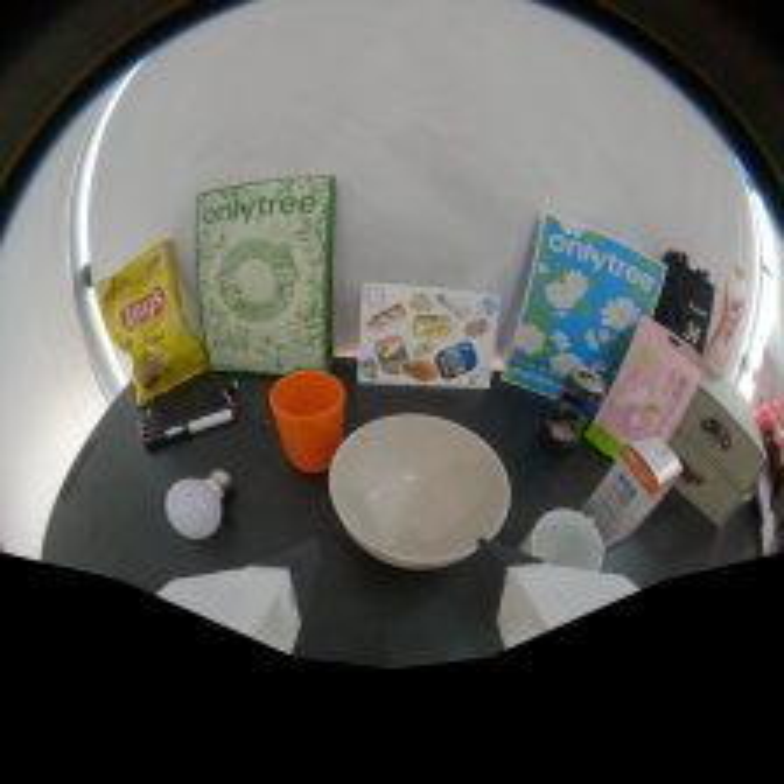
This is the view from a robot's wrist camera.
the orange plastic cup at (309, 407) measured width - 2.3 inches
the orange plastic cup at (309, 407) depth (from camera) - 13.3 inches
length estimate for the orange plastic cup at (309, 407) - 4.1 inches
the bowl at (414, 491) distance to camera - 12.0 inches
